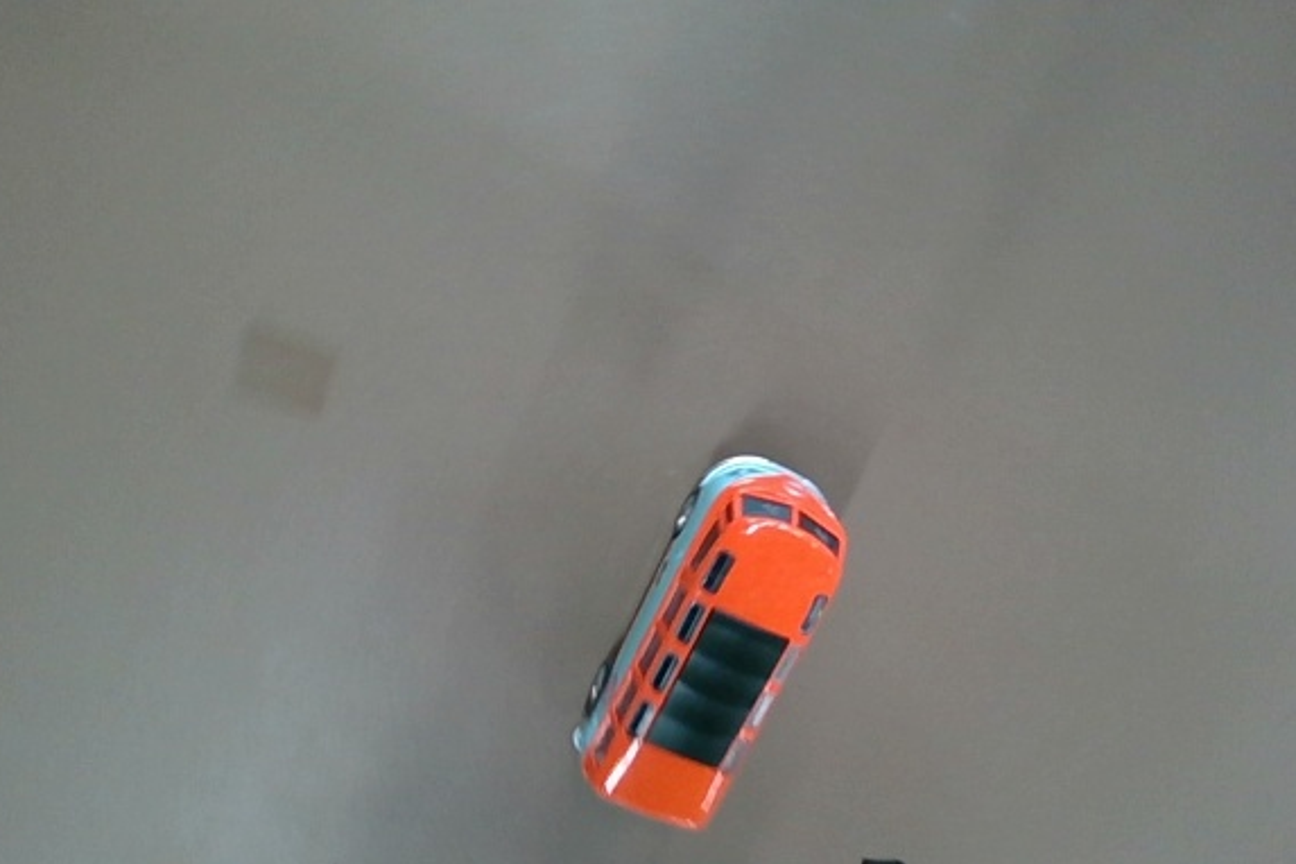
> What length does the bus near x=713, y=643 have? Answer in centimetres. Digits only.
12.3
